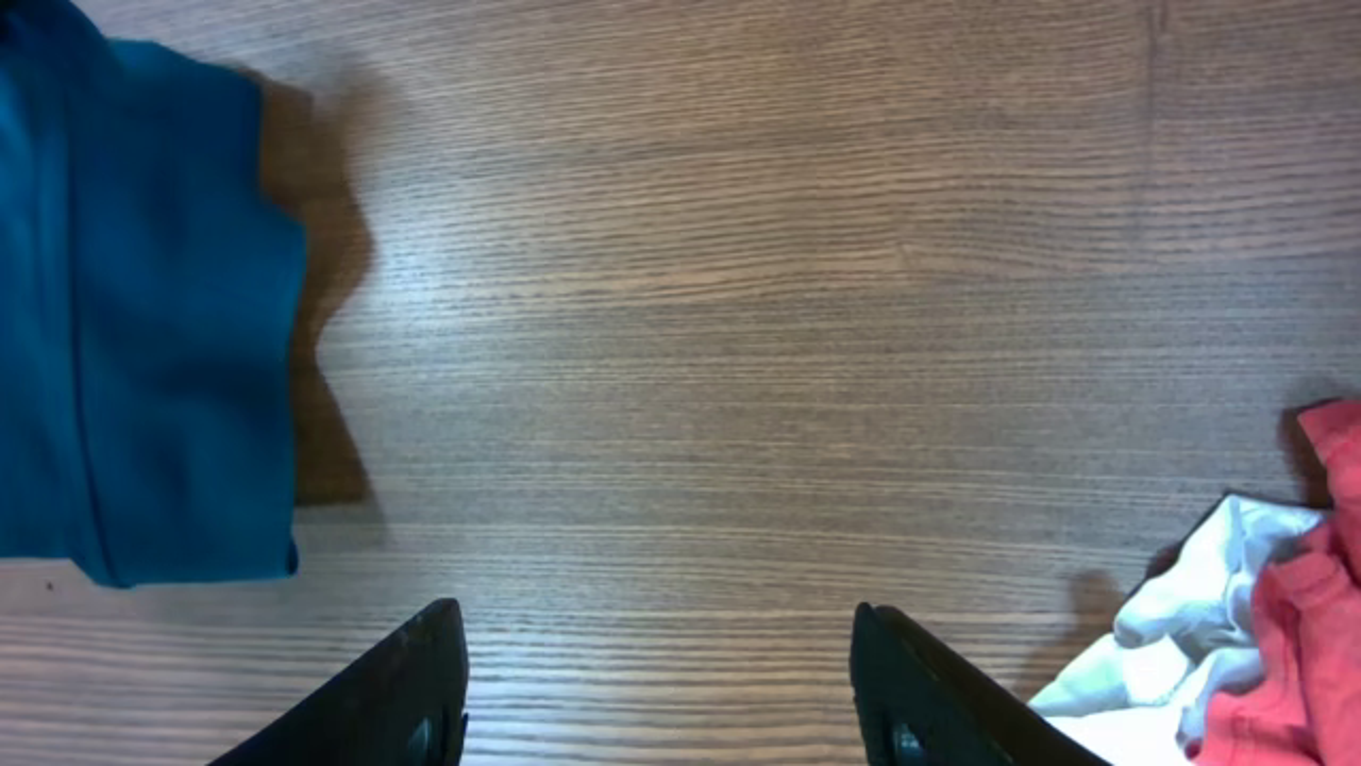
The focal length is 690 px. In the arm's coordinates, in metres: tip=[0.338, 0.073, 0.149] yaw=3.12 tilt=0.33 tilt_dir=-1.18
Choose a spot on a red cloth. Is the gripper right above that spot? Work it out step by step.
Red cloth: at (1287, 724)
Spot straight below the gripper: (736, 422)
Error right in the image ≈ 0.181 m
Error up in the image ≈ -0.092 m
Image right, in the arm's axes = (cos(yaw), sin(yaw)) = (cos(3.12), sin(3.12)) = (-1.000, 0.022)
Image up, in the arm's axes = (-sin(yaw), cos(yaw)) = (-0.022, -1.000)
Move = error right · image right + error up · image up = 0.181 · (-1.000, 0.022) + (-0.092) · (-0.022, -1.000) = (-0.179, 0.096) m
Target = tip + move = (0.338, 0.073) + (-0.179, 0.096) = (0.159, 0.169) m
Distance to move = √((-0.179)² + 0.096²) = 0.203 m
Lined up (within 0.02 m)? 0.203 ≥ 0.02, so no
